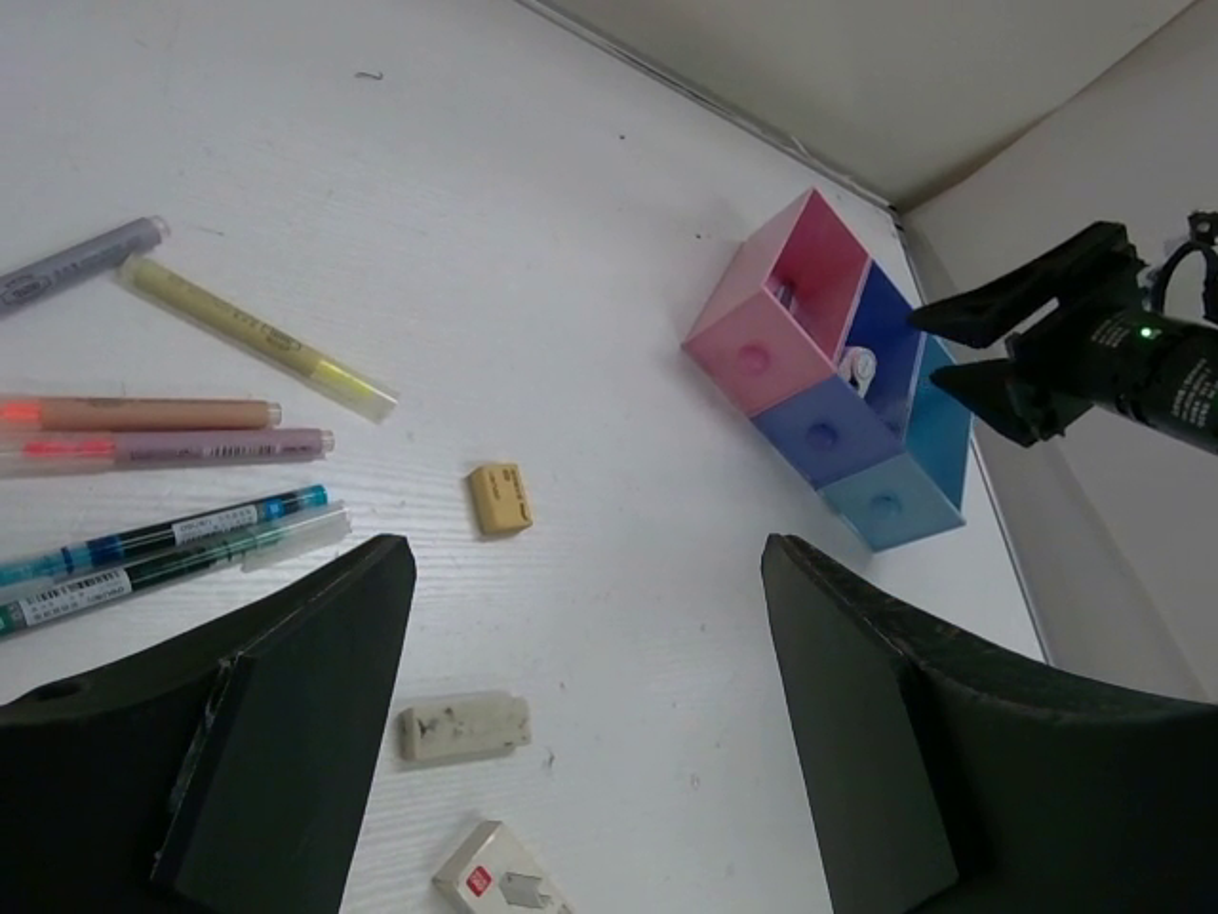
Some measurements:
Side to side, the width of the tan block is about 0.026 meters.
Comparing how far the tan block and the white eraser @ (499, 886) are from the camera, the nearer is the white eraser.
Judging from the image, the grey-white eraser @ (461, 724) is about 0.057 meters long.
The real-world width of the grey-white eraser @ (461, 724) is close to 0.029 meters.
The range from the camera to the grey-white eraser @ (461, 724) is 0.305 meters.
